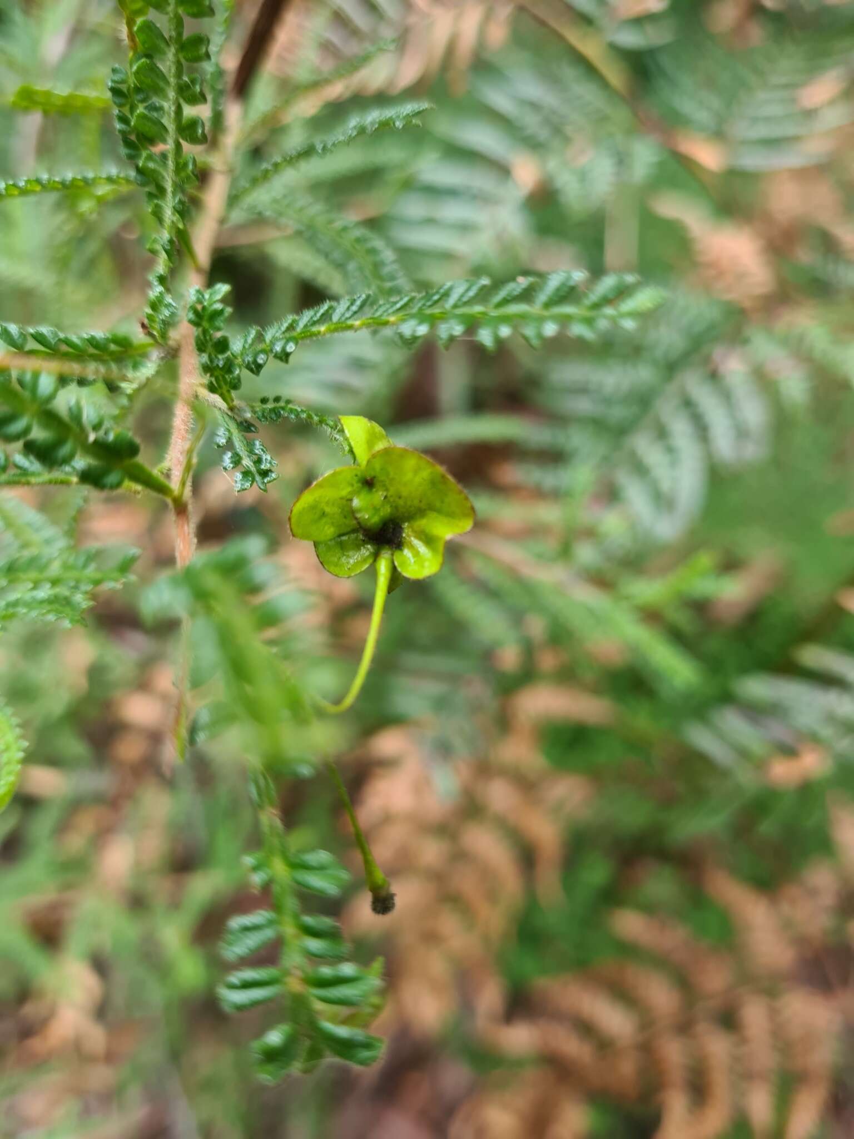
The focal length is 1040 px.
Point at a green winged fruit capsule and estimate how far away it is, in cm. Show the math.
Location: (382, 507)
Edges: (293, 507), (472, 509)
Apparent span = √((472 - 293)² + (509 - 507)²) = 179 px
Real span ≈ 1.5 cm
Distance = focal length · real span / apparent span = 1040 · 1.5 / 179 = 8.7 cm
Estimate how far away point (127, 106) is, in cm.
9.6
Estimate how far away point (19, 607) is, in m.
0.092
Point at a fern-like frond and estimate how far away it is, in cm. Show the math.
Location: (478, 310)
Edges: (263, 334), (663, 296)
Apparent span = √((663 - 263)² + (334 - 296)²) = 402 px
Real span ≈ 3.8 cm
Distance = focal length · real span / apparent span = 1040 · 3.8 / 402 = 9.8 cm
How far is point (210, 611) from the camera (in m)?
0.077
